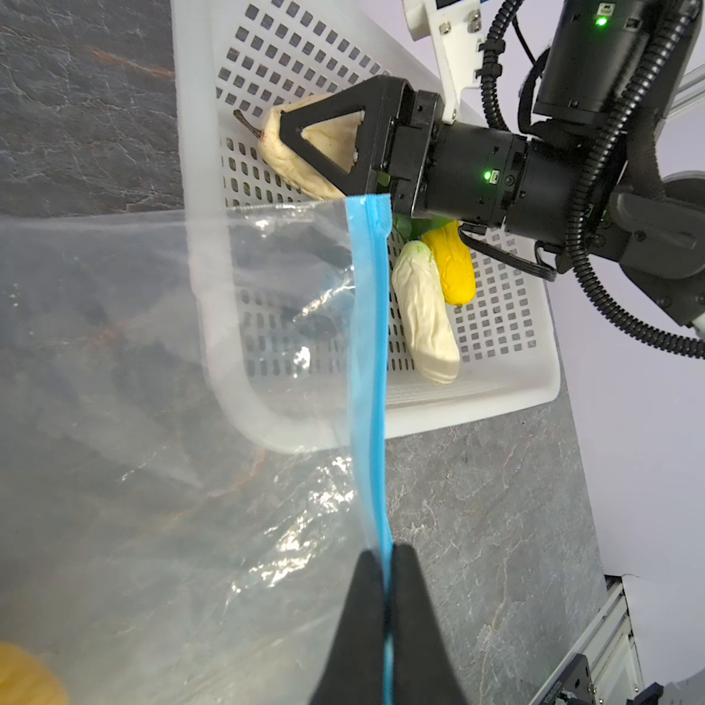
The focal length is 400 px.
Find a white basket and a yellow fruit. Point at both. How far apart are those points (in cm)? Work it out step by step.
White basket: pixel (259, 52), depth ≈ 26.4 cm
Yellow fruit: pixel (443, 241), depth ≈ 40.5 cm
Offset across the image ≈ 16.8 cm
Depth offset = 40.5 − 26.4 = 14.1 cm
Straight-line distance = √(offset across the image² + depth offset²) = √(16.8² + 14.1²) = 21.9 cm
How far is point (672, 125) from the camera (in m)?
0.656
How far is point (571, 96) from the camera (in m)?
0.210
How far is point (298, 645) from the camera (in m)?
0.257
